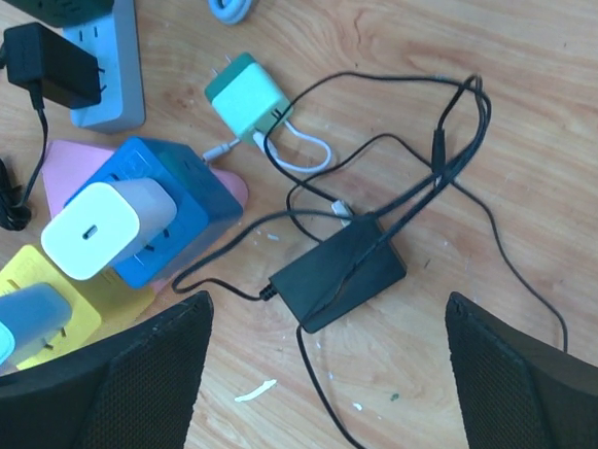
Input: Horizontally speaking, is the black plug adapter at x=50, y=67 right of the tool tip?
Output: nope
Input: Does the TCP fall short of the black plug adapter at x=50, y=67 after 8 cm along its heading?
Output: yep
